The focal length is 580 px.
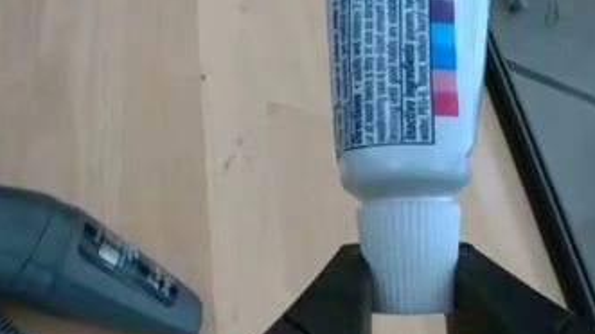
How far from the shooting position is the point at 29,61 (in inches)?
12.56

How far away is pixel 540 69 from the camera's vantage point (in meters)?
2.685

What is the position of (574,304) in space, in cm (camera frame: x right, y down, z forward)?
(22.0, 10.9, 44.3)

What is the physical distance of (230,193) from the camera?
340 millimetres

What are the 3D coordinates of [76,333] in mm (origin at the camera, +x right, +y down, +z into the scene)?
(-95, 72, 259)

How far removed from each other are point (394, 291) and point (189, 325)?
0.609 feet

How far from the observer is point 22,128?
297mm

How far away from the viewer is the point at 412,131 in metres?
0.091

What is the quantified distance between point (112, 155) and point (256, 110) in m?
0.105

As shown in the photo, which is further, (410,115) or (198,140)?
(198,140)

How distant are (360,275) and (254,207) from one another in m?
0.257

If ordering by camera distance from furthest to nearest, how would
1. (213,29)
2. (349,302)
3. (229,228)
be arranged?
(213,29) → (229,228) → (349,302)

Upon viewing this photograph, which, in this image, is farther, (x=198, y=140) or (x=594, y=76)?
(x=594, y=76)

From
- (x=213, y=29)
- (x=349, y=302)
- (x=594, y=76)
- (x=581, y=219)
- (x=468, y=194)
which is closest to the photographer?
(x=349, y=302)

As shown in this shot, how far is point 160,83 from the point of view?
1.171ft

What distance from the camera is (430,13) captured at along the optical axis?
9.1 centimetres

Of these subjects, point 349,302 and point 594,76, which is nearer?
point 349,302

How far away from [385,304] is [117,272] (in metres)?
0.174

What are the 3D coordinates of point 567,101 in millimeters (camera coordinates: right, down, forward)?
(1278, -310, 2652)

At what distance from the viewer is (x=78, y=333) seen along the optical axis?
26.0cm

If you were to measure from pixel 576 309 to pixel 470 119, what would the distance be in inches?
16.44

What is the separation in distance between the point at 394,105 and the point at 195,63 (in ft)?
0.998

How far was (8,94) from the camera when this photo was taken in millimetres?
303
